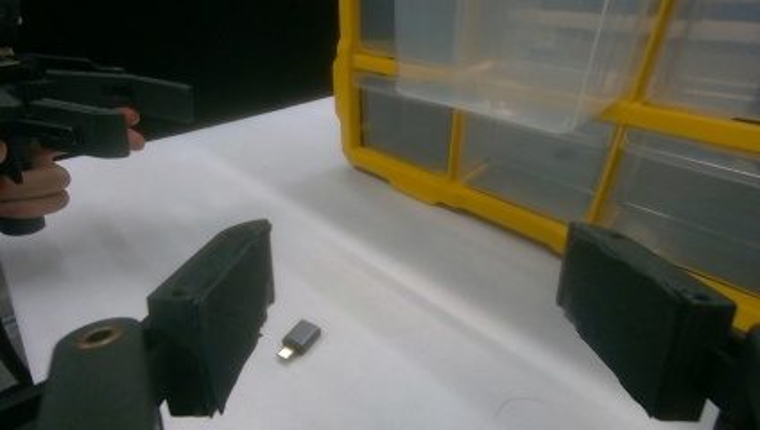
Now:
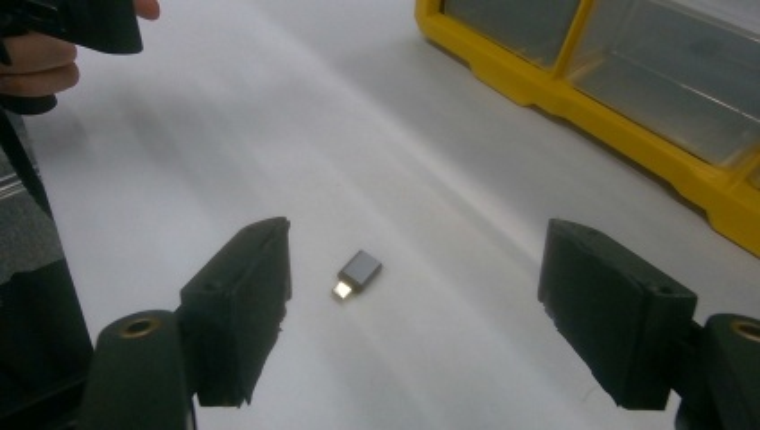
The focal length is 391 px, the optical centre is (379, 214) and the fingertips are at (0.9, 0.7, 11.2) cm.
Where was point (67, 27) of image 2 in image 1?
[77, 141]
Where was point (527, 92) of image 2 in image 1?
[433, 194]
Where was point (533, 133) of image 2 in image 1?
[442, 223]
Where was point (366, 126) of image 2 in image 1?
[307, 230]
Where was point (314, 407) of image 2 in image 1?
out of view
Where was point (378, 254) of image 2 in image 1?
[317, 322]
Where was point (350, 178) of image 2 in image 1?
[293, 268]
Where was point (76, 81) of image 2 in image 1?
[65, 204]
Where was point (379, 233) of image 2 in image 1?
[317, 307]
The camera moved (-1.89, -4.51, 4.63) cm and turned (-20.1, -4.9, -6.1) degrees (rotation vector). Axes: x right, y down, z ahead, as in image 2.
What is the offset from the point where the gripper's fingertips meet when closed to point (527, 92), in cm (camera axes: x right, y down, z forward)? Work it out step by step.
Match in image 1: (433, 194)
Lens distortion: small
With the camera's turn undone = (433, 194) rotated by (20.1, 4.9, 6.1) degrees = (484, 55)
Parallax in x = 484 − 527 = -43 px
Pixels from centre = 484 − 379 = 105 px
Depth = (focal length × move right − pixels from centre × move ahead) / parallax = (391 × (-1.89) − 105 × 4.63) / (-43) = (-738.99 − 486.15) / (-43) = -1225.14 / (-43) = 28.5 cm
Right of the camera ≈ 10.9 cm
Down from the camera ≈ -9.0 cm
From the fingertips = (right, down, depth) − fingertips = (10.9, -9.0, 28.5) − (0.9, 0.7, 11.2) = (10.0, -9.7, 17.3) cm
Is that point where the fingertips would close? no
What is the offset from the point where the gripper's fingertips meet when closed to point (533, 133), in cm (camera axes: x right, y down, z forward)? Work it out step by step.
Match in image 1: (442, 223)
Lens distortion: small
With the camera's turn undone = (442, 223) rotated by (20.1, 4.9, 6.1) degrees = (488, 89)
Parallax in x = 488 − 533 = -45 px
Pixels from centre = 488 − 379 = 109 px
Depth = (focal length × move right − pixels from centre × move ahead) / parallax = (391 × (-1.89) − 109 × 4.63) / (-45) = (-738.99 − 504.67) / (-45) = -1243.66 / (-45) = 27.6 cm
Right of the camera = (x − centre x) × depth / focal length = (533 − 379) × 27.6 / 391 = 10.9 cm
Down from the camera = (y − centre y) × depth / focal length = (133 − 214) × 27.6 / 391 = -5.7 cm
From the fingertips = (right, down, depth) − fingertips = (10.9, -5.7, 27.6) − (0.9, 0.7, 11.2) = (10.0, -6.4, 16.4) cm
Is that point where the fingertips would close? no
